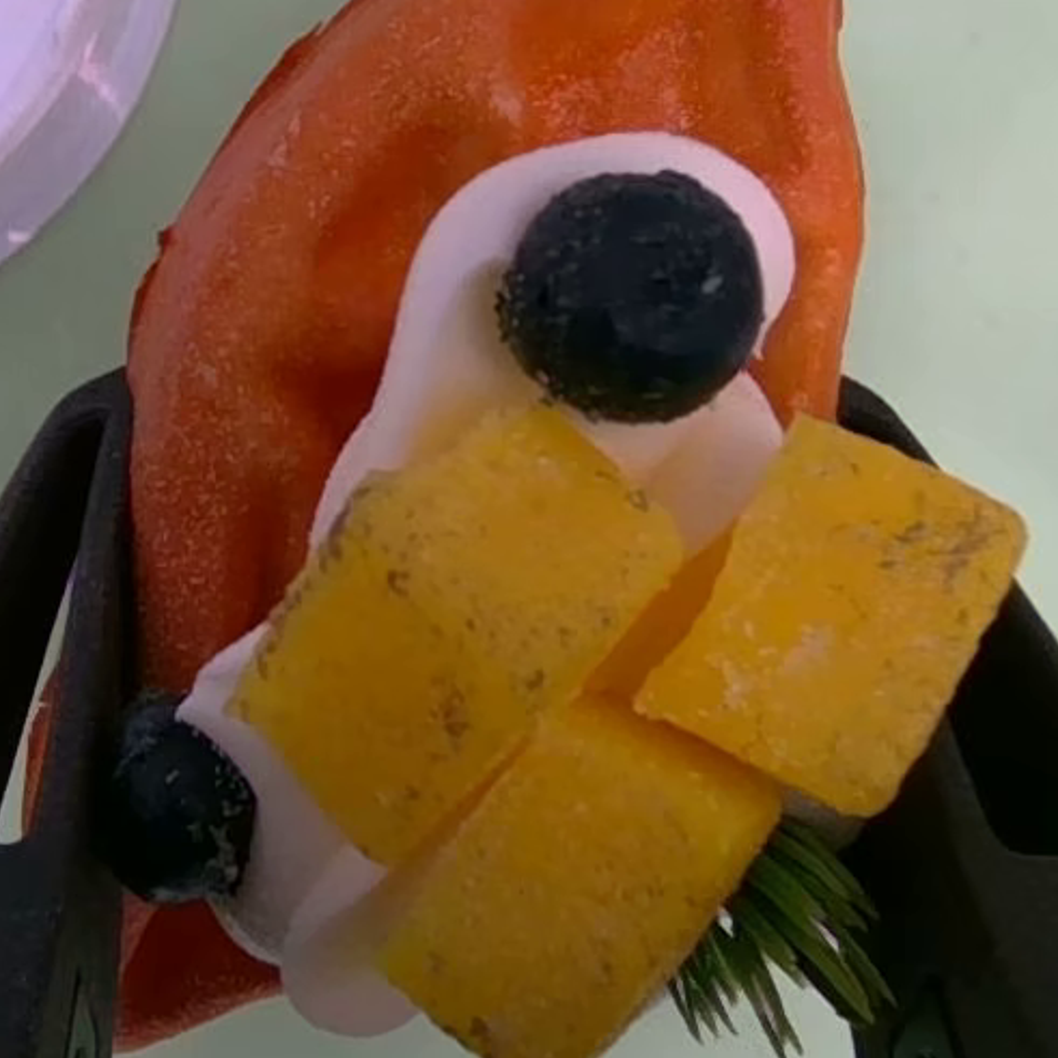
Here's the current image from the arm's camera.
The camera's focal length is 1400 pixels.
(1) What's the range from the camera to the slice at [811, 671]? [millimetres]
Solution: 81 mm
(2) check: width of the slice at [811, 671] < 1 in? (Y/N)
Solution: Y
